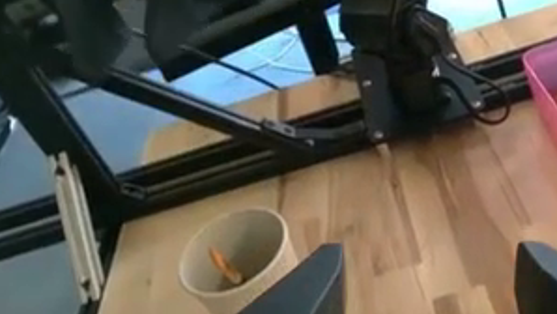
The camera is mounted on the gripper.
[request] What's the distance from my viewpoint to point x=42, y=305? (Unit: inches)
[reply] 80.0 in.
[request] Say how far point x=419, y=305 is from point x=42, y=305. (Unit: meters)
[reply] 1.800 m.
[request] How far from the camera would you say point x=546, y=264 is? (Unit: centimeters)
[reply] 8.7 cm.
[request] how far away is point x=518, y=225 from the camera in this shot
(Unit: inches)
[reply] 19.5 in.
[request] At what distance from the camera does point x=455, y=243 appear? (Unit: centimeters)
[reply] 50.6 cm.
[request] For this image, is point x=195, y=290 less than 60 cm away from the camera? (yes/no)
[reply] Yes.
